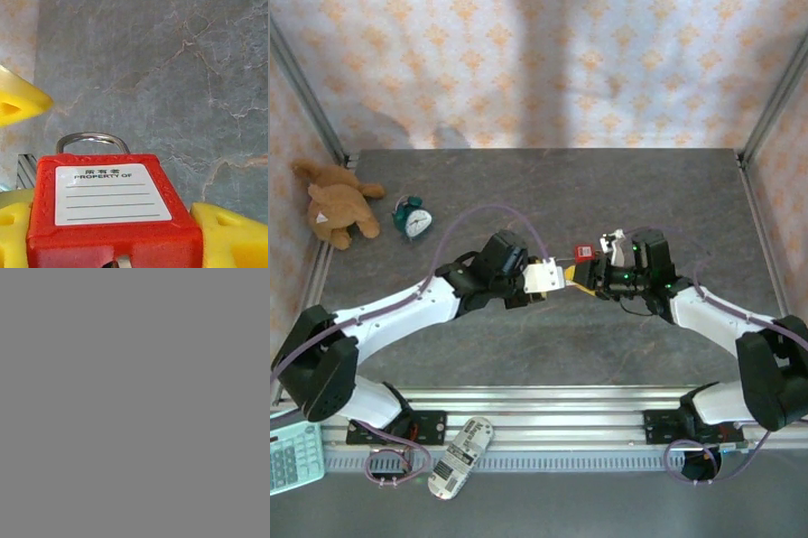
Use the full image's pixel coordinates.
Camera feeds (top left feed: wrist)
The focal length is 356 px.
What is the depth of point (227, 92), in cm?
23.4
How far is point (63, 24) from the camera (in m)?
0.531
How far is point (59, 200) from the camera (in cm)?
8.4
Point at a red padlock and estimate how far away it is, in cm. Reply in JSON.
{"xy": [112, 216], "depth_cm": 7.9}
